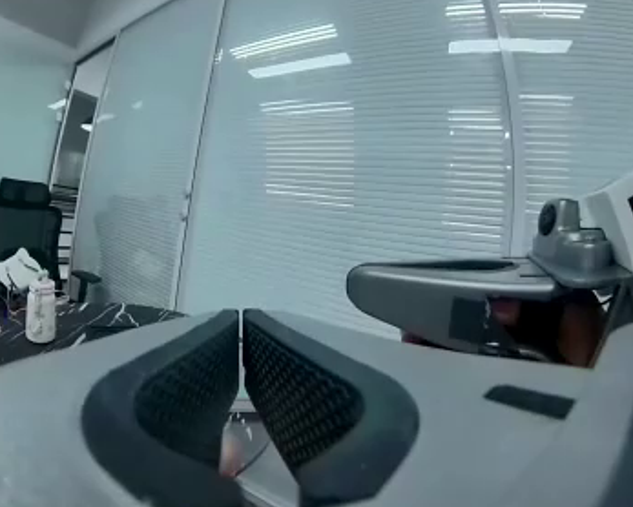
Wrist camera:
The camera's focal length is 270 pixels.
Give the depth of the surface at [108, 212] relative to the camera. 4.2 ft
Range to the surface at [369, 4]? 2.5 ft
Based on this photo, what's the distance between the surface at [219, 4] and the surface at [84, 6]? 7.7 ft
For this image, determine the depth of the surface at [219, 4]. 3.0 ft
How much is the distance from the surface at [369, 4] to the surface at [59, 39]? 9.6 ft
